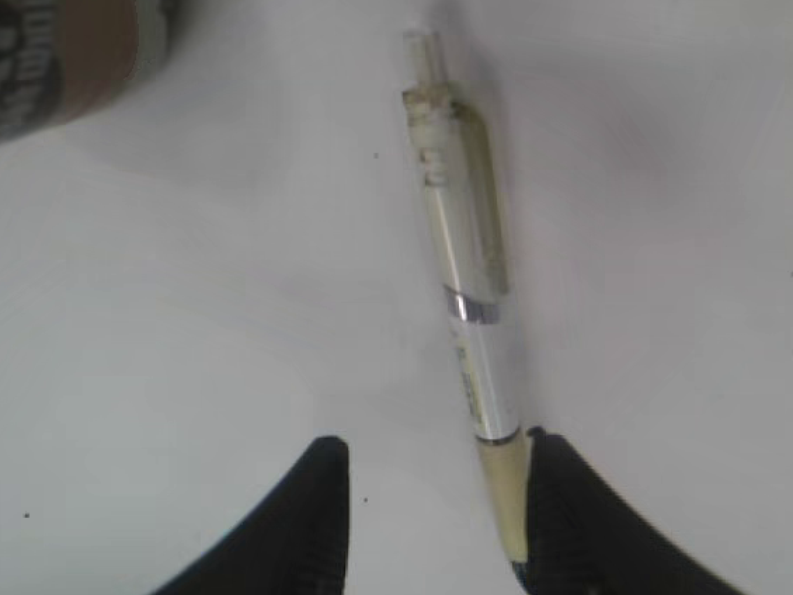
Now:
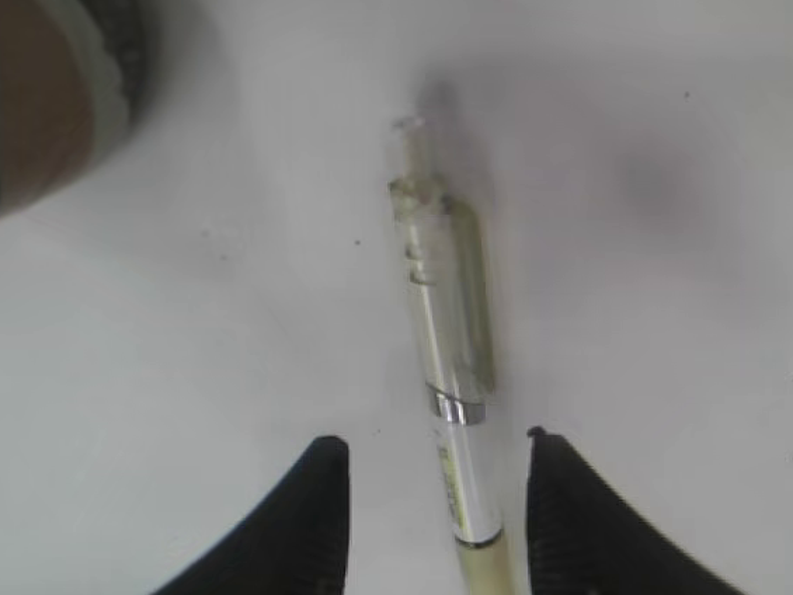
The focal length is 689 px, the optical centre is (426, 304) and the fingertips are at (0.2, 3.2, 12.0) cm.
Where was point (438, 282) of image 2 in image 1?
[450, 184]
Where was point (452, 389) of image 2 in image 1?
[468, 290]
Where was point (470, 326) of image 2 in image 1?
[482, 228]
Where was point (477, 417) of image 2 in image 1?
[492, 317]
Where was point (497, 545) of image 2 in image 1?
[516, 443]
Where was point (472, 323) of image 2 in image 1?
[483, 225]
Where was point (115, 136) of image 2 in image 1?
[153, 61]
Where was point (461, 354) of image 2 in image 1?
[474, 257]
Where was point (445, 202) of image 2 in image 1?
[455, 107]
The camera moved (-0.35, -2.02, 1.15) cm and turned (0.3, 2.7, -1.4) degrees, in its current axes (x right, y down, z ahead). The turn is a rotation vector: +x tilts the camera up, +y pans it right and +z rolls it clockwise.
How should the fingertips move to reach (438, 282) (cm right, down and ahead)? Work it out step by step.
Same point in image 1: (450, 184)
Lens distortion: small
With the camera's turn undone = (450, 184) rotated by (-0.3, -2.7, 1.4) degrees = (420, 188)
Shift in y = 188 − 282 = -94 px
Pixels from centre = 188 − 304 = -116 px
Depth = (focal length × move down − pixels from centre × move ahead) / shift = (689 × (-2.02) − (-116) × 1.15) / (-94) = (-1391.78 − (-133.4)) / (-94) = -1258.38 / (-94) = 13.4 cm
Right of the camera = (x − centre x) × depth / focal length = (438 − 426) × 13.4 / 689 = 0.2 cm
Down from the camera = (y − centre y) × depth / focal length = (282 − 304) × 13.4 / 689 = -0.4 cm
From the fingertips = (right, down, depth) − fingertips = (0.2, -0.4, 13.4) − (0.2, 3.2, 12.0) = (0.0, -3.6, 1.4) cm
If I closed now, would that point be between the fingertips? no
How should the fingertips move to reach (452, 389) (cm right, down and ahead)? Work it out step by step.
Same point in image 1: (468, 290)
Lens distortion: small
With the camera's turn undone = (468, 290) rotated by (-0.3, -2.7, 1.4) degrees = (436, 294)
Shift in y = 294 − 389 = -95 px
Pixels from centre = 294 − 304 = -10 px
Depth = (focal length × move down − pixels from centre × move ahead) / shift = (689 × (-2.02) − (-10) × 1.15) / (-95) = (-1391.78 − (-11.5)) / (-95) = -1380.28 / (-95) = 14.5 cm
Right of the camera = (x − centre x) × depth / focal length = (452 − 426) × 14.5 / 689 = 0.5 cm
Down from the camera = (y − centre y) × depth / focal length = (389 − 304) × 14.5 / 689 = 1.8 cm
From the fingertips = (right, down, depth) − fingertips = (0.5, 1.8, 14.5) − (0.2, 3.2, 12.0) = (0.3, -1.4, 2.5) cm
If I closed now, would that point be between the fingertips? no
